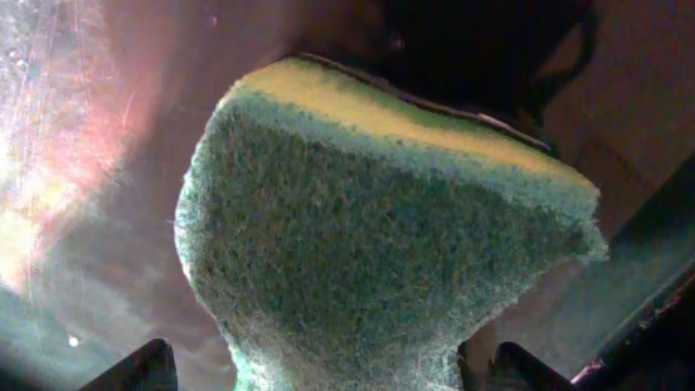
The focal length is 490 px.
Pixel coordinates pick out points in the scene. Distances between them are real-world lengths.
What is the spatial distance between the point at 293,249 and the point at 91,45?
0.221ft

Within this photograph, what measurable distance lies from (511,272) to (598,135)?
42 millimetres

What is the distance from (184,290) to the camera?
0.12 m

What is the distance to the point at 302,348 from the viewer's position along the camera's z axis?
0.272 feet

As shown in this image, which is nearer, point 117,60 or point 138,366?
point 138,366

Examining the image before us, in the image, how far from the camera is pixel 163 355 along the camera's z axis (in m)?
0.09

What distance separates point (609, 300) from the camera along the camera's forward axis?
0.361 feet

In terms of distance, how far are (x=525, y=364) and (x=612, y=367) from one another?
46 mm

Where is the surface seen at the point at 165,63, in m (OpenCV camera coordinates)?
(-0.039, -0.028, 0.101)

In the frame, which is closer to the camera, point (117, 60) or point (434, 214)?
point (434, 214)

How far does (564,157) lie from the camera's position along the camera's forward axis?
98 millimetres

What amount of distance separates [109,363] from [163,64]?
0.298ft

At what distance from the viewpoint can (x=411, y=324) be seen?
0.08m

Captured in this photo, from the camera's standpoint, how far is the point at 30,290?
5.17 inches

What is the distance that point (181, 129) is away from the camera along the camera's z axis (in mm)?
107

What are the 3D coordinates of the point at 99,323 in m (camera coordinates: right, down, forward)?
(-0.070, 0.036, 0.133)

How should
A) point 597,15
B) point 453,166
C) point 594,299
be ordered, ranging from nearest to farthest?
1. point 453,166
2. point 597,15
3. point 594,299

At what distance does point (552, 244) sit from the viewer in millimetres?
69

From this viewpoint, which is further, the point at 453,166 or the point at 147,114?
the point at 147,114

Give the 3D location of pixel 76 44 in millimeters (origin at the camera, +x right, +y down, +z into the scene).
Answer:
(-58, -33, 102)

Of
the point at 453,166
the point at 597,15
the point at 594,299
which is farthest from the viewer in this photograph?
the point at 594,299

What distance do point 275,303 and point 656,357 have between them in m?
0.08
